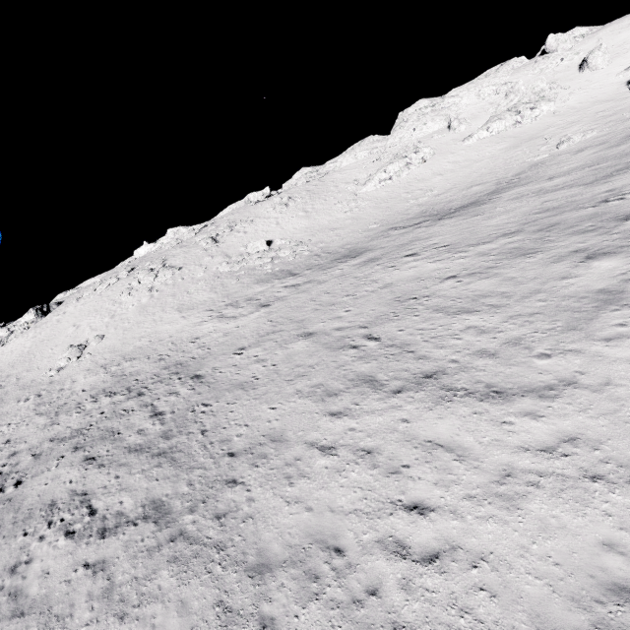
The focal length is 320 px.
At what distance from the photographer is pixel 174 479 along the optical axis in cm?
1107

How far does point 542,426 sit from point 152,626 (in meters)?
10.8

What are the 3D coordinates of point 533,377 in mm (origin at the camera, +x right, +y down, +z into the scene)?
(6879, 1972, 9938)

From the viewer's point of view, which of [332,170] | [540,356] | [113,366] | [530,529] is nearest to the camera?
[530,529]

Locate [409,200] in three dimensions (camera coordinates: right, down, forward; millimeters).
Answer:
(11303, -13789, 37875)

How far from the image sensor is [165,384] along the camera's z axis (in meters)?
18.1

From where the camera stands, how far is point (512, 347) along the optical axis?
11273 millimetres

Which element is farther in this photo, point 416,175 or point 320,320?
point 416,175

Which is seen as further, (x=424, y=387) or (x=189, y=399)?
(x=189, y=399)

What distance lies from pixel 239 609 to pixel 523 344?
11.5 metres

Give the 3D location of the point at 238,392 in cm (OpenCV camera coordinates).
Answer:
(-355, 360, 1466)

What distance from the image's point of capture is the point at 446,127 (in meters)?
51.5

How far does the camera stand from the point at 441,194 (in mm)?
36344

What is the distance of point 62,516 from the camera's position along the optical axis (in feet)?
36.7

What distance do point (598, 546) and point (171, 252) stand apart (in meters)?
48.6

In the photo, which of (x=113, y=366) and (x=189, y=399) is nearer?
(x=189, y=399)

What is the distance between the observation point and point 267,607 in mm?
6891

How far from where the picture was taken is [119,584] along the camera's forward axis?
8.34m

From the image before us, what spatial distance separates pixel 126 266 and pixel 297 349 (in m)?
44.3

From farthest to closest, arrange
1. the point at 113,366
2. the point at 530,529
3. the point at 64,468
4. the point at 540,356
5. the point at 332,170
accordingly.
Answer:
1. the point at 332,170
2. the point at 113,366
3. the point at 64,468
4. the point at 540,356
5. the point at 530,529

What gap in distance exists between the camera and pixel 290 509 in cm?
876

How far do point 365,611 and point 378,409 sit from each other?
5493mm

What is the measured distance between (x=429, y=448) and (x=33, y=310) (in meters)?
54.6
